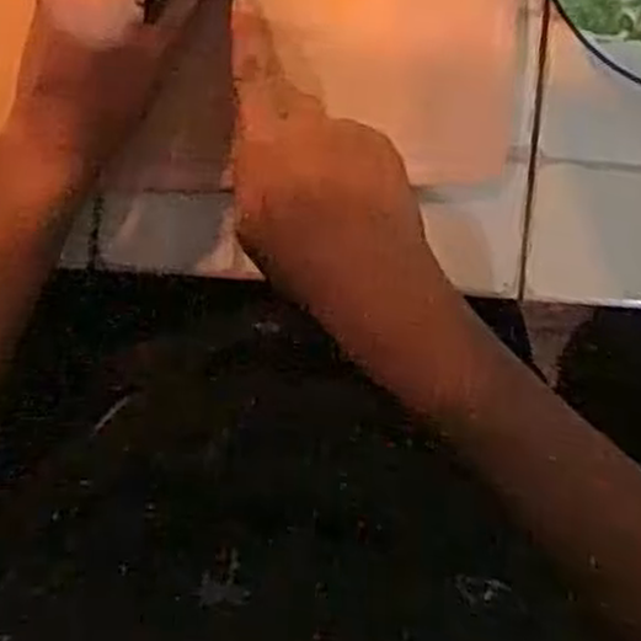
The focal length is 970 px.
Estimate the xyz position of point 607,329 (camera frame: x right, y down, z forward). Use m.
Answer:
(0.257, 0.004, 0.890)

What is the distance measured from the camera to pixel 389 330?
1.493ft

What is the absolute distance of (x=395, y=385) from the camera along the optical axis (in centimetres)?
45.4

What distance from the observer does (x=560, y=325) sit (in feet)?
2.961

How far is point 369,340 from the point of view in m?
0.456

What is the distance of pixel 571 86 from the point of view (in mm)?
564

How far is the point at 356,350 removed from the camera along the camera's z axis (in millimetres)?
458

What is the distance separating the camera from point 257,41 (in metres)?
0.494

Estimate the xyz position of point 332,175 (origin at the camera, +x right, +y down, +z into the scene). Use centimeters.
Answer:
(0.6, -7.0, 45.5)

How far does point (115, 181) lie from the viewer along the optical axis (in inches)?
21.40

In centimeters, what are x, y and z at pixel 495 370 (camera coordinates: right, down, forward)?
(8.1, 2.2, 46.1)

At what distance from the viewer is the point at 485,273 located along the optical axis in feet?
1.896
